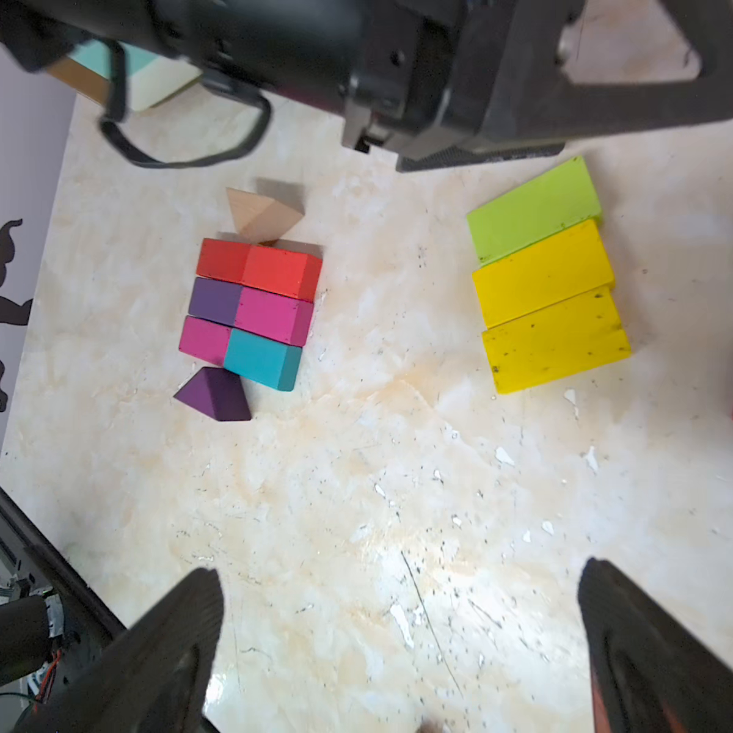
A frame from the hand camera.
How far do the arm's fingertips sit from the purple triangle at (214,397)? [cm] Close to 23.3 centimetres.
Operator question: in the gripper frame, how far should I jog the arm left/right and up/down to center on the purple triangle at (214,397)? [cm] Go 13.1 centimetres to the left and 6.7 centimetres down.
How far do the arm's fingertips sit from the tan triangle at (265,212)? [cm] Close to 25.1 centimetres.
